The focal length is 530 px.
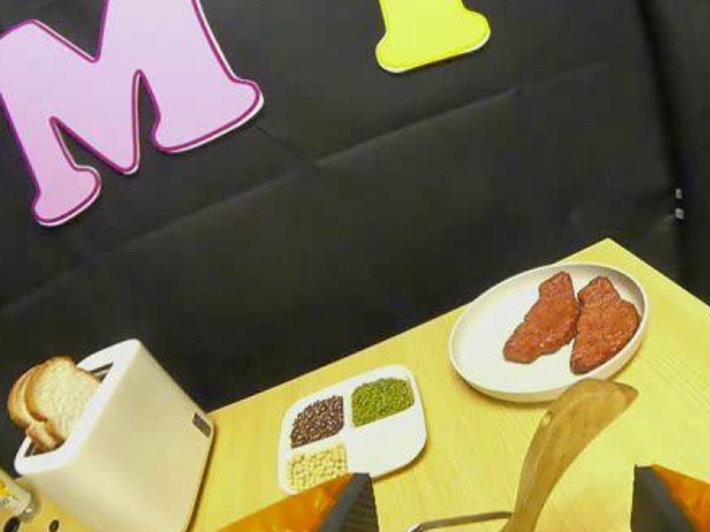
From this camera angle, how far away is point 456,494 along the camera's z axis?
1.208ft

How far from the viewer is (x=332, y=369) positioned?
0.62 meters

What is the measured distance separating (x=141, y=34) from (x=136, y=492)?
1.930 ft

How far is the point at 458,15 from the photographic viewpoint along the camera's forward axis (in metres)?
0.64

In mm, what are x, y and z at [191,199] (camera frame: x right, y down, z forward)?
(-220, -95, 661)

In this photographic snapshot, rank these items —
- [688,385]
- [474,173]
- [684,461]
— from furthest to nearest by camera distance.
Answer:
[474,173], [688,385], [684,461]

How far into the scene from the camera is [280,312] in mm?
731

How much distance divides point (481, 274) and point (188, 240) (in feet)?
1.42

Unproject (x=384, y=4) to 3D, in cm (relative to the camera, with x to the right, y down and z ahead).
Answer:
(1.7, -39.4, 61.6)

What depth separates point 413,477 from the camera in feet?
1.33

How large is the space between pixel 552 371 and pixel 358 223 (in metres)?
0.37

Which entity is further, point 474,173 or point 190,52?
point 474,173

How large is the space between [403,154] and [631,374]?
44.6 cm

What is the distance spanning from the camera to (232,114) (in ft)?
2.08

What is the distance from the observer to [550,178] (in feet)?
2.42

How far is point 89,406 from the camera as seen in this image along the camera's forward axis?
44.6 centimetres

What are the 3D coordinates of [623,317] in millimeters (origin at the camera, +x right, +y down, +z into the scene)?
(244, 56, 429)

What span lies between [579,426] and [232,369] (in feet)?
2.08

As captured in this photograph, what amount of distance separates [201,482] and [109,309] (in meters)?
0.31

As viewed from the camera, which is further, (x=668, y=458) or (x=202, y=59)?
(x=202, y=59)

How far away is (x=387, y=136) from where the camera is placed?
2.231 ft

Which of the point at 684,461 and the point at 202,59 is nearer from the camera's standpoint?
the point at 684,461

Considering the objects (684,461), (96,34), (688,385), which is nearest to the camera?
(684,461)
